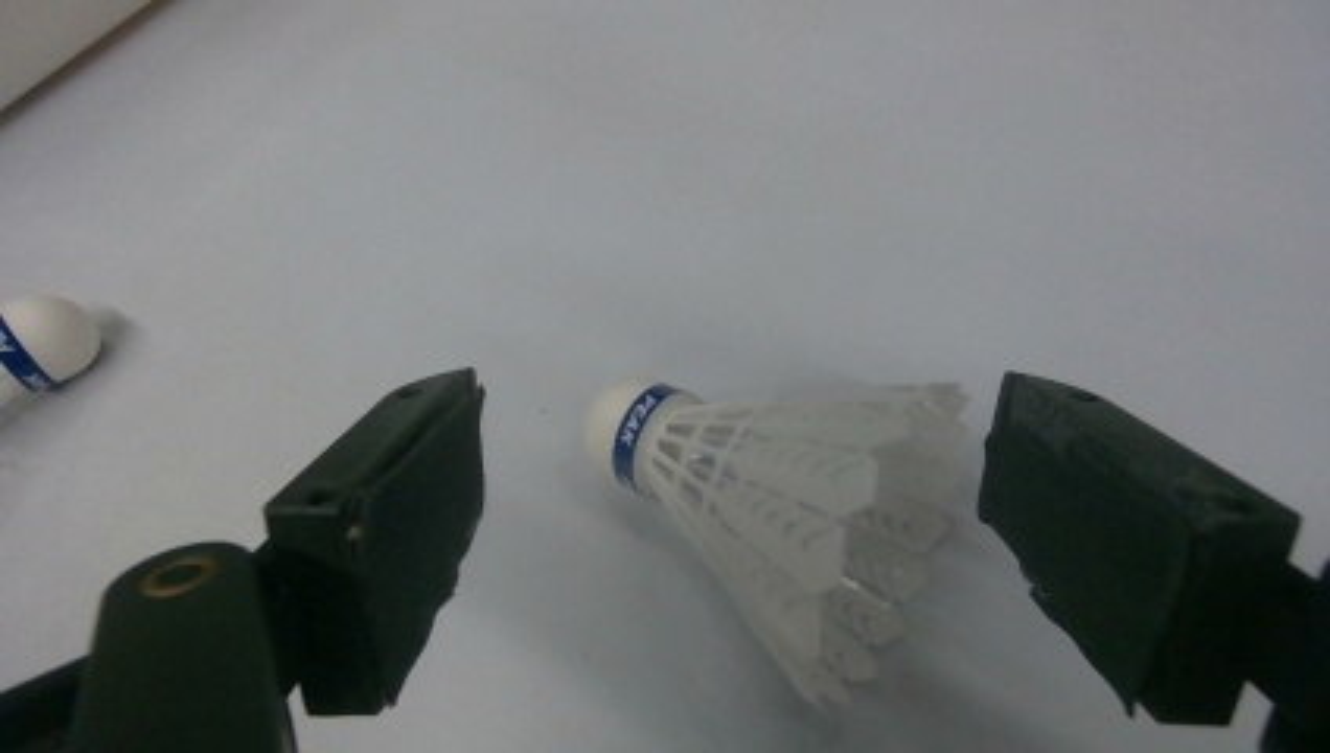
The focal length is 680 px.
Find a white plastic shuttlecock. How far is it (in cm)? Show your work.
Pixel: (48, 327)
Opposite edges: (50, 296), (50, 384)
Size in the image = 384 - 296 = 88 px
Physical size ~ 2.6 cm
Depth = focal length * physical size / size in the image = 680 * 2.6 / 88 = 20.1 cm
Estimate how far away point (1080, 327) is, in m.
0.18
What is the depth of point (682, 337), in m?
0.19
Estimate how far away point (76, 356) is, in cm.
20.0
